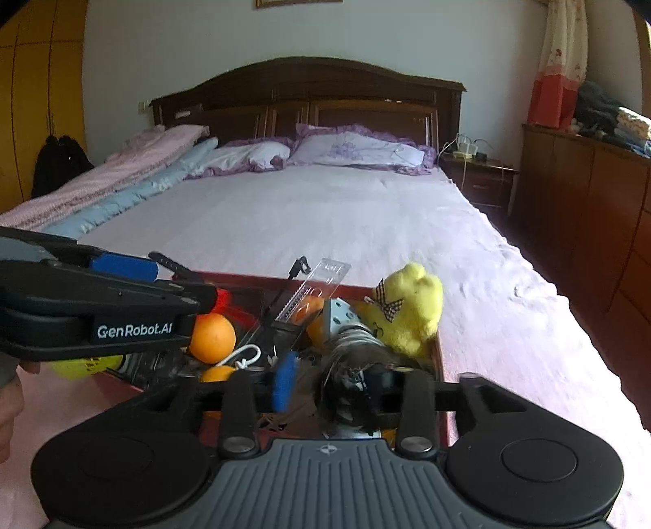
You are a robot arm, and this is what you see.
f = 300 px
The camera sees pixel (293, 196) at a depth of 0.91 m.
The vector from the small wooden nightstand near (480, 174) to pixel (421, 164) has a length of 0.34 m.
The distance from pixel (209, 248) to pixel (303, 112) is 1.38 m.
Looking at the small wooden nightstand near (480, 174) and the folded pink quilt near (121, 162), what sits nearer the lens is the folded pink quilt.
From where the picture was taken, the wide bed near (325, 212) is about 0.78 m away.
